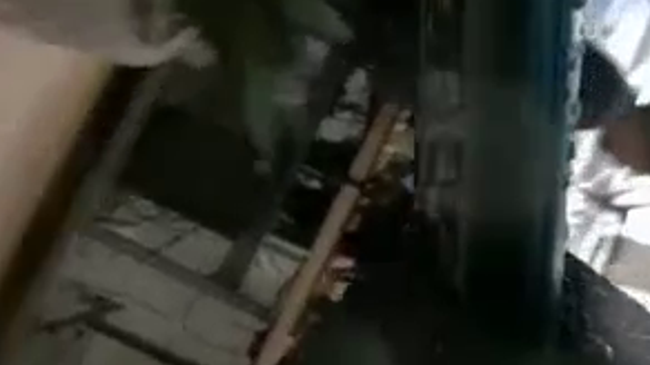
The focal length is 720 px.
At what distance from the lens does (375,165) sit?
8.001 ft

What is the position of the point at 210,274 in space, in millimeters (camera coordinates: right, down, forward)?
(-396, 324, 2686)

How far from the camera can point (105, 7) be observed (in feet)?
0.68

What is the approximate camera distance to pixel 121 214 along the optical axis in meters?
2.65

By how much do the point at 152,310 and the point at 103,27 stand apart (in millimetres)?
2686

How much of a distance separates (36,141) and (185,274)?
240.0cm

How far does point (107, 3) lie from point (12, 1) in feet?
0.09

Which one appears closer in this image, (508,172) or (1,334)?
(508,172)

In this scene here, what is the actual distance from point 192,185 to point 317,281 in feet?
1.78

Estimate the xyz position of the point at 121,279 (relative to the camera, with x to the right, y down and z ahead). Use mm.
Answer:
(-721, 343, 2752)

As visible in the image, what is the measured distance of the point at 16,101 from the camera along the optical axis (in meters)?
0.32

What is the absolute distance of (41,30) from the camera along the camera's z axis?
0.22 meters

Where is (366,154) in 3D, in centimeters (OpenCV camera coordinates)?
(14.4, -9.5, 243.1)

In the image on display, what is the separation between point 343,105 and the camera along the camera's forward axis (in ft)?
8.62

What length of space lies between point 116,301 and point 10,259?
2514 mm

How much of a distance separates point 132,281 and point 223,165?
0.58 metres

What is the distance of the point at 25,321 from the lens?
0.39m

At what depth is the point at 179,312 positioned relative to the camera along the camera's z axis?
2783 mm

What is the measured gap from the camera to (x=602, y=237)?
3.73 meters

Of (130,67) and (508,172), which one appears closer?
(508,172)
